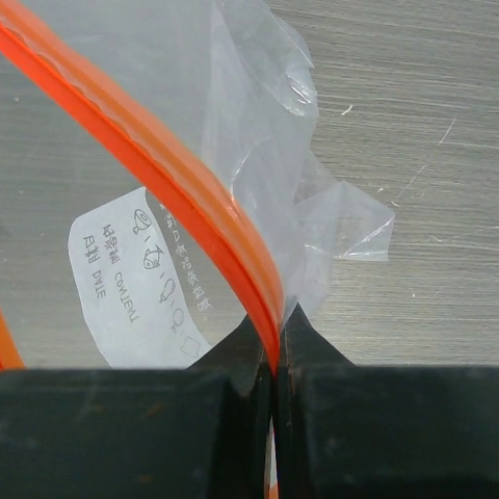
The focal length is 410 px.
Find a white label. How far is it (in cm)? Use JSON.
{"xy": [138, 321], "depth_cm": 32.6}
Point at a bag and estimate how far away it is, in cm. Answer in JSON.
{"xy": [182, 108], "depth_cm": 32.6}
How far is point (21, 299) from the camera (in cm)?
31.0
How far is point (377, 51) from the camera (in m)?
0.345
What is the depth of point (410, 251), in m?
0.355
